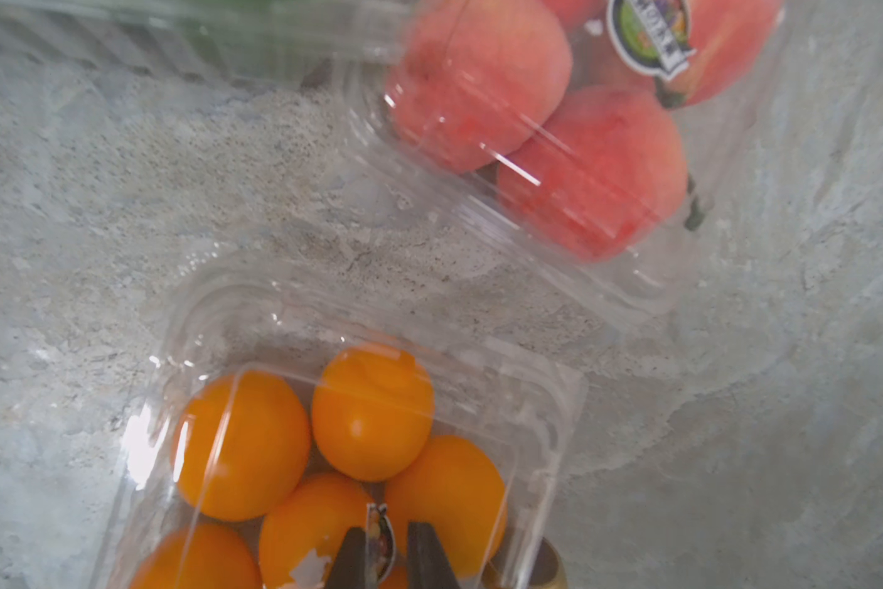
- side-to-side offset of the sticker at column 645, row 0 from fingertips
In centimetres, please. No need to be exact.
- 6 cm right.
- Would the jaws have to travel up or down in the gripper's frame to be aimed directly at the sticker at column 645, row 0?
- Up.
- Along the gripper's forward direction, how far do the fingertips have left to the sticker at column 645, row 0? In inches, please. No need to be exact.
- 2 in.
